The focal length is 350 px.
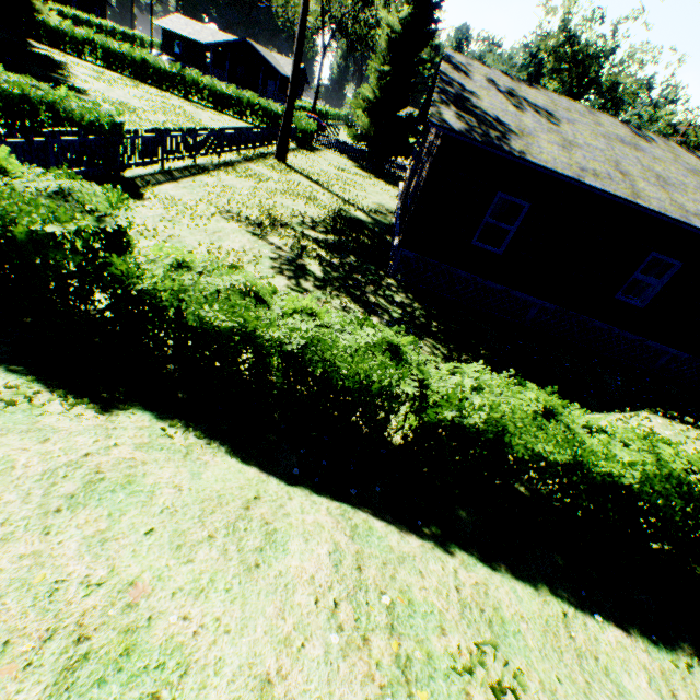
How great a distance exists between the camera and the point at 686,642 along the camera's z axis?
4617 millimetres

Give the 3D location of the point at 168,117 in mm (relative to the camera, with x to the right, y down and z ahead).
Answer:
(-11427, -14672, 22094)

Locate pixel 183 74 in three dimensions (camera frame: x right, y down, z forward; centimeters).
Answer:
(-1454, -2398, 3052)

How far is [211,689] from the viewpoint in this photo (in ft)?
6.70

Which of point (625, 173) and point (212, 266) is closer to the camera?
point (212, 266)

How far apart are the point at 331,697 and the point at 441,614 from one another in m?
1.50

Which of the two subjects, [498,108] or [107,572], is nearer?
[107,572]

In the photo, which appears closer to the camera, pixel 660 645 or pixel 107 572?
pixel 107 572

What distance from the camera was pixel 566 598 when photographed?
4516 mm

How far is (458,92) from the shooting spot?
10055 millimetres

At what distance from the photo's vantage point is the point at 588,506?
182 inches

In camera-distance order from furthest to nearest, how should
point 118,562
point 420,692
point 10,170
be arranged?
point 10,170, point 118,562, point 420,692

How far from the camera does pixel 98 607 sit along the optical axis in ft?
7.37

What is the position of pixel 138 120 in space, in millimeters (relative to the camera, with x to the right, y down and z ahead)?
(-11328, -12265, 18734)

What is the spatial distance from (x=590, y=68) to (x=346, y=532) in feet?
187

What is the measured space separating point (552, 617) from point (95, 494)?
5.13 m

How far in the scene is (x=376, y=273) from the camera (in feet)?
38.8

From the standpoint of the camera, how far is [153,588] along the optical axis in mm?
2447

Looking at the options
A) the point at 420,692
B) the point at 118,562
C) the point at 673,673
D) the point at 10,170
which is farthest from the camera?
the point at 10,170

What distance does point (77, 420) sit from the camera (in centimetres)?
384

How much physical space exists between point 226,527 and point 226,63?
65.5 m

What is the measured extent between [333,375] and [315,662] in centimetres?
276

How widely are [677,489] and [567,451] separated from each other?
1.38m
